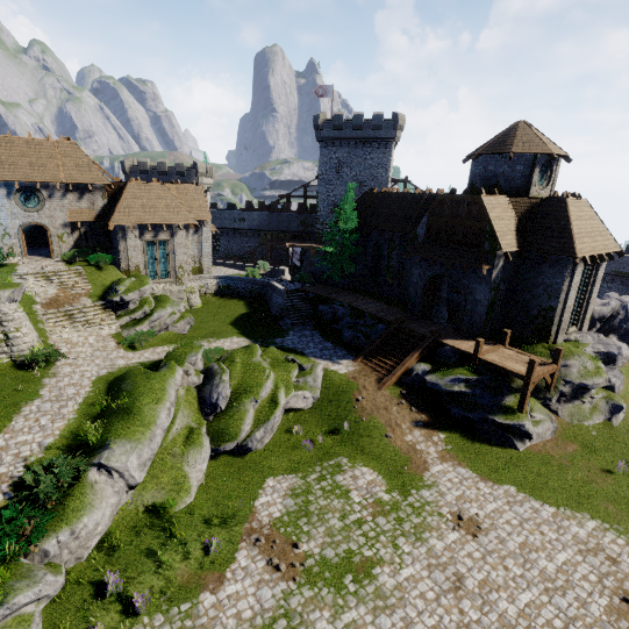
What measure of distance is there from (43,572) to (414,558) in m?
12.4

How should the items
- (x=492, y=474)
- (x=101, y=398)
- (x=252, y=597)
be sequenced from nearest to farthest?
(x=252, y=597), (x=101, y=398), (x=492, y=474)

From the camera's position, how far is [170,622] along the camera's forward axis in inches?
455

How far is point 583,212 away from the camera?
2482 cm

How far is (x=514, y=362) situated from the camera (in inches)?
881

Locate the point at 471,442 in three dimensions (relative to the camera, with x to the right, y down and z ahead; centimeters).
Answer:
(851, 696, 2100)

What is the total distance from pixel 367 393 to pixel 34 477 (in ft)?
54.2

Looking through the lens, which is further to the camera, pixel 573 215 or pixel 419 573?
pixel 573 215

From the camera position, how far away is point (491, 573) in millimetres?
14090

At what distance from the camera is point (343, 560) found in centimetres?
1405

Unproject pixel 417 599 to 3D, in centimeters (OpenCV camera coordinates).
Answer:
(345, 959, 1298)

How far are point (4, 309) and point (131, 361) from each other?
7.10 m

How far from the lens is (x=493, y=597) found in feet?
43.6

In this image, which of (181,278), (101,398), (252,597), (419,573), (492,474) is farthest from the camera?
(181,278)

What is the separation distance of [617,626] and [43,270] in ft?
116

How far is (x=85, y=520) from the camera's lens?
41.3 ft

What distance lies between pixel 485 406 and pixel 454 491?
5.78 meters

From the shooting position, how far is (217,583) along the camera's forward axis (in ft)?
42.1

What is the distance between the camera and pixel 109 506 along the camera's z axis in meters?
13.5

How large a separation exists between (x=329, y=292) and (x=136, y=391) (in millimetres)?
20721

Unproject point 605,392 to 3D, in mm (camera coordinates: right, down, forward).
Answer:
(17503, 4678, 23658)

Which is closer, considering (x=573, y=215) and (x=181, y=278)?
(x=573, y=215)

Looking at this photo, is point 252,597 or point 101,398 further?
point 101,398
